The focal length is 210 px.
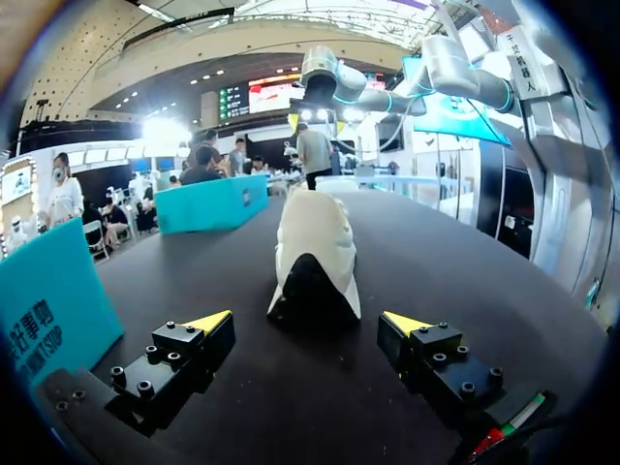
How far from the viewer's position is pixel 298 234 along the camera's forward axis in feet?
0.522

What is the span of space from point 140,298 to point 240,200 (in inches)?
15.84

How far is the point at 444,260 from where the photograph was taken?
0.282 metres

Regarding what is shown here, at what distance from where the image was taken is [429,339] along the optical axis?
0.061 meters

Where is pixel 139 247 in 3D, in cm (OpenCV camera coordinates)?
(-47.8, 2.9, 43.8)

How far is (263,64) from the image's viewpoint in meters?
4.441

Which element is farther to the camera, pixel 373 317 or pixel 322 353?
pixel 373 317

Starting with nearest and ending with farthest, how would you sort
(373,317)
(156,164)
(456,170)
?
(373,317), (456,170), (156,164)

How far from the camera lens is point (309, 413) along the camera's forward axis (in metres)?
0.098

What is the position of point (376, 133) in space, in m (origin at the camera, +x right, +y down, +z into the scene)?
(2.070, -3.161, 5.409)

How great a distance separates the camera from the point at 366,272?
0.899 feet

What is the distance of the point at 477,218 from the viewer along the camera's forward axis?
147.6cm

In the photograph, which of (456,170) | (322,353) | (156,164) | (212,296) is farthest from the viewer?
(156,164)

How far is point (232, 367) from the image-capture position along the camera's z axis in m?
0.135

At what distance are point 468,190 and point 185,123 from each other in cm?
769.2

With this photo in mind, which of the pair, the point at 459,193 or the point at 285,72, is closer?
the point at 459,193

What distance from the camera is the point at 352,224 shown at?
20.05 inches

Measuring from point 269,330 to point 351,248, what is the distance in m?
0.110

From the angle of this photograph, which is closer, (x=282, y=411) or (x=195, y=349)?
(x=195, y=349)

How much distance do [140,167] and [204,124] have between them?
98.67 inches

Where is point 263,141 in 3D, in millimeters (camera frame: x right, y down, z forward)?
(-1335, -2887, 5635)

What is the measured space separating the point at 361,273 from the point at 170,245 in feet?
1.494

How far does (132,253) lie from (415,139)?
538.9 cm
